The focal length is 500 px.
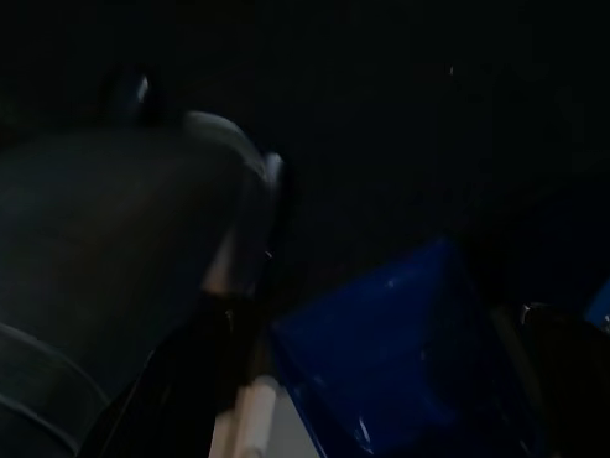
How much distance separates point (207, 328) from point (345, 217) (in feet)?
1.583

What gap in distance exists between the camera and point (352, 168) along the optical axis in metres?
0.561

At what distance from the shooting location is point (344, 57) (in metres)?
0.535

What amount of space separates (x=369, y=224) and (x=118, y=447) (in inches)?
20.14

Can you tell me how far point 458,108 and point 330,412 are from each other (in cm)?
37.4

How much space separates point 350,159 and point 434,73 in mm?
128

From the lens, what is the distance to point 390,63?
532 millimetres

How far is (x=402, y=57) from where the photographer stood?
0.529m

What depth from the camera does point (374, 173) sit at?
1.838 ft

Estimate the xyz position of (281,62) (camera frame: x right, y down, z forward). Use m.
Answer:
(-0.025, -0.179, 0.542)

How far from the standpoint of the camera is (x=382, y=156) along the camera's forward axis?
55.5 centimetres

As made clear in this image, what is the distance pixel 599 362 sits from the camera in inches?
3.17

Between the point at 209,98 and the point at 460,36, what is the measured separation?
10.88 inches

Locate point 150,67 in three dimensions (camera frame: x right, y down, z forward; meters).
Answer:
(-0.168, -0.176, 0.557)

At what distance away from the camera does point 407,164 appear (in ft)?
1.816

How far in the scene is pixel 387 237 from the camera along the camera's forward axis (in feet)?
1.867

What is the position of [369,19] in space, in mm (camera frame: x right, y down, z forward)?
(68, -220, 525)

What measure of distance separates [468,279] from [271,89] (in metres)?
0.301
